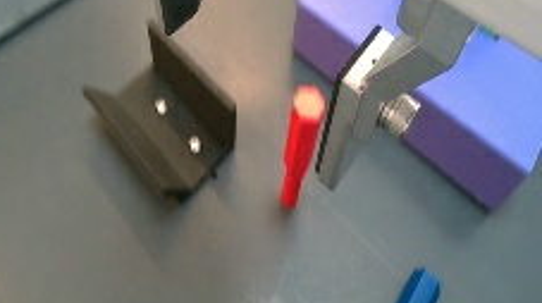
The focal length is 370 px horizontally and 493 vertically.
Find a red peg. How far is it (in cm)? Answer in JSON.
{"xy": [302, 144], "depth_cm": 27.0}
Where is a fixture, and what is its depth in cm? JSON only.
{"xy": [165, 120], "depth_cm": 37.0}
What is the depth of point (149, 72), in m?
0.398
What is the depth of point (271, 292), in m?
0.303
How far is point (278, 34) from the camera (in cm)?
43.6
